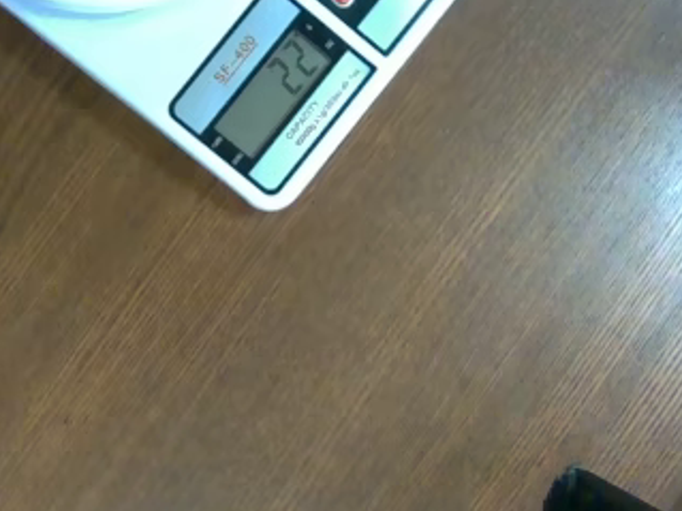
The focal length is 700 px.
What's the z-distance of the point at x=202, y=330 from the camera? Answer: I'd say 11.4 in.
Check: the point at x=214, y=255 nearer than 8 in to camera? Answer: no
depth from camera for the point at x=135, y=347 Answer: Its depth is about 11.2 in.
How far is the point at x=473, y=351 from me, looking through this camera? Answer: 11.9 in or so.
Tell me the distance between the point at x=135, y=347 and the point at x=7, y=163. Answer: They're about 3.8 in apart.
